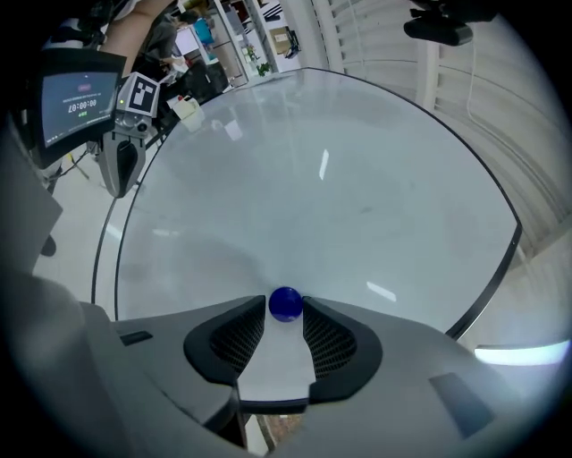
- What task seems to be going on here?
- Gripping a small blue object
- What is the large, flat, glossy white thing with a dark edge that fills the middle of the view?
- Table
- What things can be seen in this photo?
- A white table, a gripper holding a round blue object, a screen showing a timer, another gripper-like device with a black-and-white marker, and some people and shelves in the background.
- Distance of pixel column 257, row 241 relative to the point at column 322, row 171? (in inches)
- 5.0 inches.
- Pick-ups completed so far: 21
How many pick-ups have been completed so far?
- 21 pick-ups have been completed so far.
